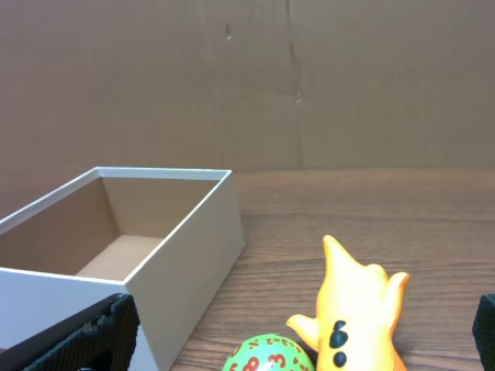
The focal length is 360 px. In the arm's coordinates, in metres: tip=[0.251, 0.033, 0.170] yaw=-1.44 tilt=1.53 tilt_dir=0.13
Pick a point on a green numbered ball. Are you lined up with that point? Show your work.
Green numbered ball: at (268, 360)
Spot straight below the gripper: below the image
Gap right in the image: about -0.030 m
Gap up in the image: about 0.078 m
Image right, in the arm's axes = (cos(yaw), sin(yaw)) = (cos(-1.44), sin(-1.44)) = (0.130, -0.991)
Image up, in the arm's axes = (-sin(yaw), cos(yaw)) = (0.991, 0.130)
Move = gap right * image right + gap up * image up = -0.030 * (0.130, -0.991) + 0.078 * (0.991, 0.130) = (0.073, 0.040) m
Target = tip + move = (0.251, 0.033) + (0.073, 0.040) = (0.324, 0.073) m
Distance to move = sqrt(0.073^2 + 0.040^2) = 0.083 m
Lined up (within 0.02 m)? 0.083 >= 0.02, so no
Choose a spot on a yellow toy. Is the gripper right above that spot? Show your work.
Yellow toy: at (349, 333)
Spot straight below the gripper: below the image
Gap right in the image: about 0.022 m
Gap up in the image: about 0.098 m
Image right, in the arm's axes = (cos(yaw), sin(yaw)) = (cos(-1.44), sin(-1.44)) = (0.130, -0.991)
Image up, in the arm's axes = (-sin(yaw), cos(yaw)) = (0.991, 0.130)
Move = gap right * image right + gap up * image up = 0.022 * (0.130, -0.991) + 0.098 * (0.991, 0.130) = (0.100, -0.009) m
Target = tip + move = (0.251, 0.033) + (0.100, -0.009) = (0.351, 0.024) m
Distance to move = sqrt(0.100^2 + (-0.009)^2) = 0.100 m
Lined up (within 0.02 m)? 0.100 >= 0.02, so no
